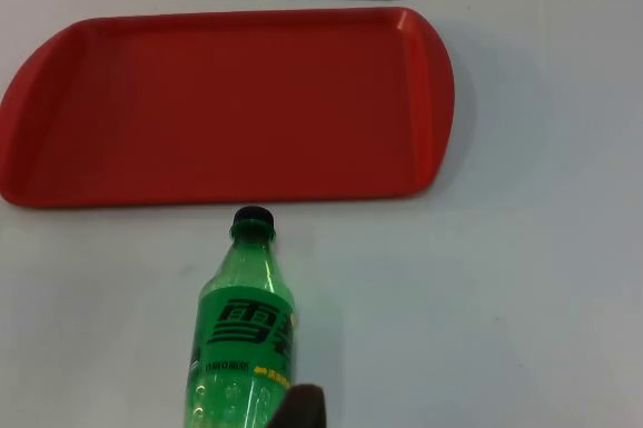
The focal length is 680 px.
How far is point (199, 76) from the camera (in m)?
0.647
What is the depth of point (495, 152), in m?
0.564
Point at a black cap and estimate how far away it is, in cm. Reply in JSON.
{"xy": [253, 211], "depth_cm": 48.1}
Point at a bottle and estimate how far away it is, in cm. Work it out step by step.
Position in the image: (240, 358)
Edge pixels: (194, 346), (289, 356)
Span in the image = √((289 − 194)² + (356 − 346)²) = 96 px
Real span ≈ 5.5 cm
Depth = focal length × real span ÷ span in the image = 680 × 5.5 ÷ 96 = 39.0 cm
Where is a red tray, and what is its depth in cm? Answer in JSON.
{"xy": [275, 103], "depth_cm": 61.6}
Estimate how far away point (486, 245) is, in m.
0.499
